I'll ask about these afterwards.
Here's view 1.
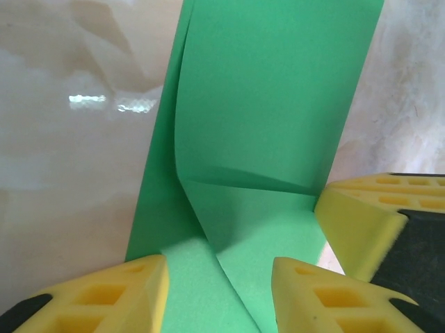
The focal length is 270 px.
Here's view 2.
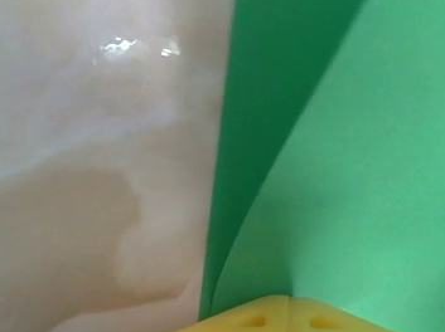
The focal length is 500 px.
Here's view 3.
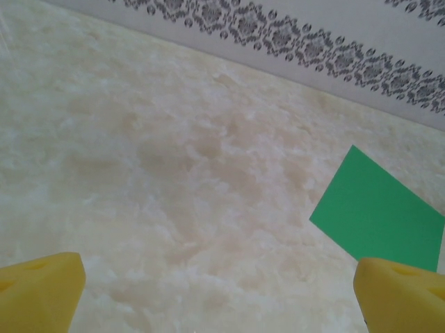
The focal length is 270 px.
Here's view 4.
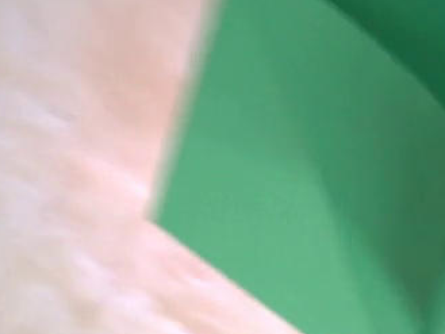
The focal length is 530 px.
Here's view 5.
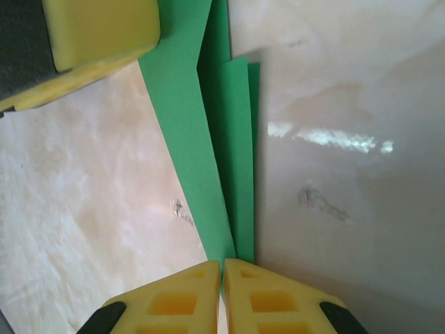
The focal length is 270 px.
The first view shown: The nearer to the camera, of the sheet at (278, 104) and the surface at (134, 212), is the surface at (134, 212).
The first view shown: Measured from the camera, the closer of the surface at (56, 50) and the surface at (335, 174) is the surface at (56, 50).
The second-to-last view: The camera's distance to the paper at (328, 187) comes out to 13.6 centimeters.
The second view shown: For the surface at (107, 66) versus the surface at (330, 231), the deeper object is the surface at (330, 231).
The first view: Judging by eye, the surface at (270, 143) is 11.1 centimeters from the camera.
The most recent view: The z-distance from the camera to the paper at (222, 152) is 8.8 centimeters.
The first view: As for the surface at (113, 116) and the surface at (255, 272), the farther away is the surface at (255, 272).
